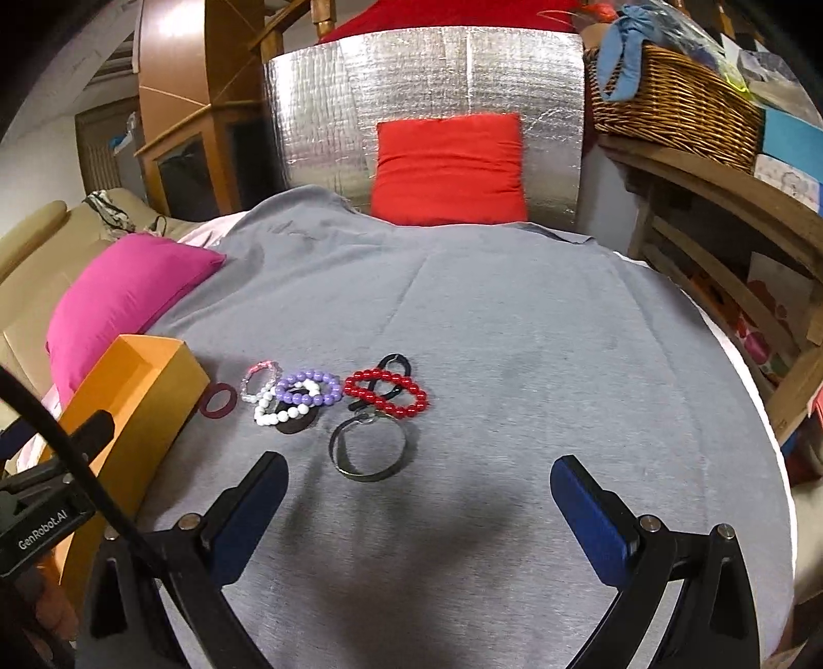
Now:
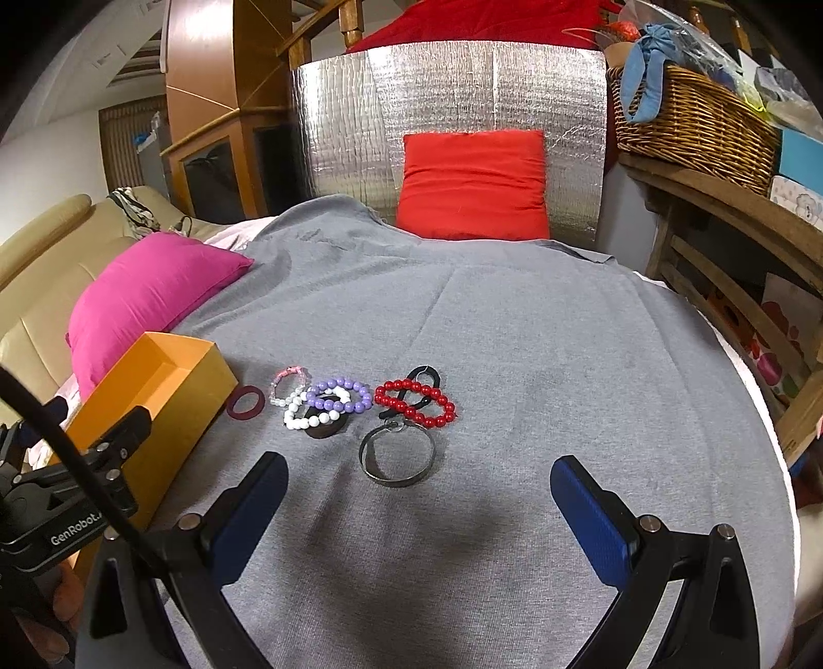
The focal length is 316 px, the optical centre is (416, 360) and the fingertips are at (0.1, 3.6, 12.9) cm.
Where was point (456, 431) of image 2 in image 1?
[429, 420]
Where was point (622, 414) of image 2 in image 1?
[604, 396]
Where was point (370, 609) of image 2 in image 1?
[345, 608]
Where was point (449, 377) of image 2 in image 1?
[421, 365]
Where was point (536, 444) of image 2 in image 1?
[514, 431]
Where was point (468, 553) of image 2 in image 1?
[445, 549]
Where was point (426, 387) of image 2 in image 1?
[396, 376]
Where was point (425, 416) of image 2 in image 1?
[396, 406]
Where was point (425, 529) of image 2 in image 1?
[398, 525]
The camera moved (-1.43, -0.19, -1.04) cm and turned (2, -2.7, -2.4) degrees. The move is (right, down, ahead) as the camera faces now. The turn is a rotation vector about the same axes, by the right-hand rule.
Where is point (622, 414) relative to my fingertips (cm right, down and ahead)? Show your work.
Same point in image 1: (604, 396)
Lens distortion: too large to triangulate
Estimated depth ≈ 26.2 cm
Right of the camera ≈ 20.5 cm
Down from the camera ≈ 5.3 cm
Offset = (right, down, depth) − fingertips = (20.5, 5.3, 26.2) − (0.1, 3.6, 12.9) = (20.4, 1.7, 13.3) cm
Between the fingers? no
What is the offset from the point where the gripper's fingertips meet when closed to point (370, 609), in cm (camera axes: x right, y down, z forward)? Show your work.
Same point in image 1: (345, 608)
Lens distortion: too large to triangulate
Estimated depth ≈ 15.7 cm
Right of the camera ≈ -3.0 cm
Down from the camera ≈ 16.1 cm
Offset = (right, down, depth) − fingertips = (-3.0, 16.1, 15.7) − (0.1, 3.6, 12.9) = (-3.1, 12.5, 2.8) cm
Between the fingers? no
